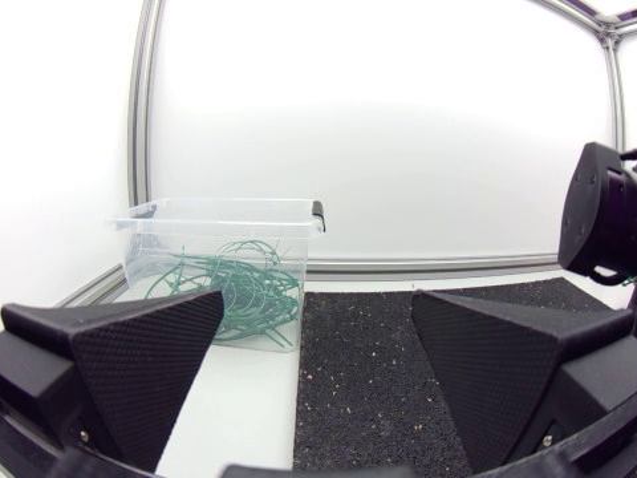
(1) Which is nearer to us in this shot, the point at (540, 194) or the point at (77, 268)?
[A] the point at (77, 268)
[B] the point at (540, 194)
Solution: A
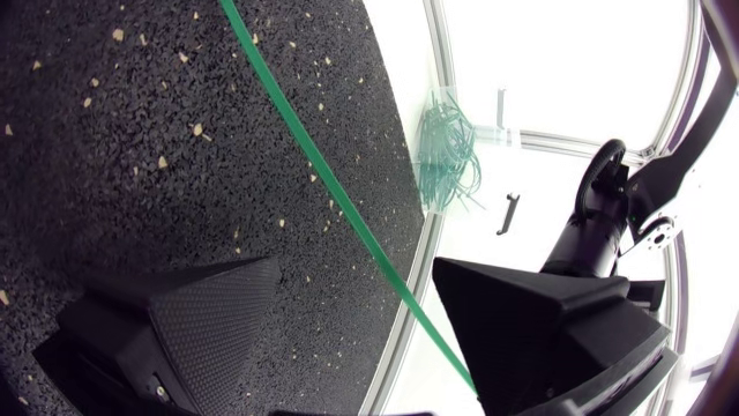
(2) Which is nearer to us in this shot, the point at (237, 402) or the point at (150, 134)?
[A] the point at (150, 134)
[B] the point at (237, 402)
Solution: A
